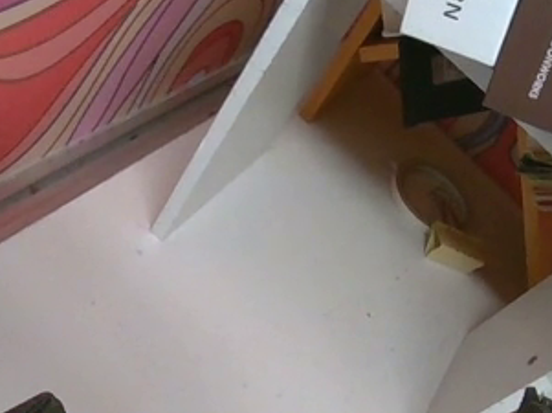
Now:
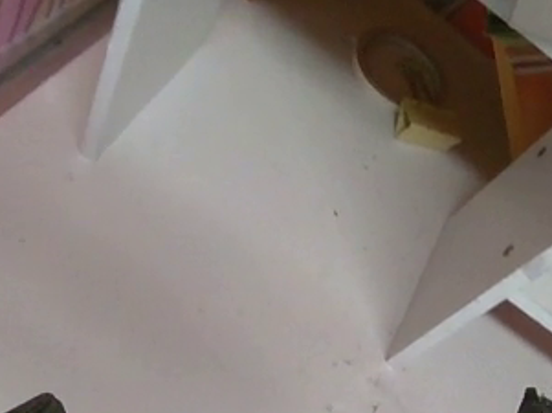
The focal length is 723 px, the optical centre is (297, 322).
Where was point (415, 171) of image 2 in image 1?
[441, 287]
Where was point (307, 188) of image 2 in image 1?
[345, 289]
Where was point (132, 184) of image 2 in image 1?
[194, 266]
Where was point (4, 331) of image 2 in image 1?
[70, 381]
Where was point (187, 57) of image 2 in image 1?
[251, 163]
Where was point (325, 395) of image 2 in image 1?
out of view
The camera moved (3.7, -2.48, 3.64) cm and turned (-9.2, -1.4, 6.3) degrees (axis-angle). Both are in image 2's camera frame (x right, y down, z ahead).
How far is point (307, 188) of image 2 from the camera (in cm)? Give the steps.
Same point in image 1: (345, 289)
Lens distortion: small
Corrected for the turn = (345, 289) rotated by (9.2, 1.4, -6.3) degrees = (353, 165)
Disparity in x = 353 - 307 = 46 px
Pixels from centre = 353 - 297 = 56 px
Depth = (focal length * move right - pixels from centre * move ahead) / disparity = (723 * 3.7 - 56 * 3.64) / 46 = (2675.1 - 203.84) / 46 = 2471.26 / 46 = 53.7 cm
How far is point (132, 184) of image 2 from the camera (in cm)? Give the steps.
Same point in image 1: (194, 266)
Lens distortion: small
Corrected for the turn = (194, 266) rotated by (9.2, 1.4, -6.3) degrees = (198, 158)
Disparity in x = 198 - 132 = 66 px
Pixels from centre = 198 - 297 = -99 px
Depth = (focal length * move right - pixels from centre * move ahead) / disparity = (723 * 3.7 - (-99) * 3.64) / 66 = (2675.1 - (-360.36)) / 66 = 3035.46 / 66 = 46.0 cm
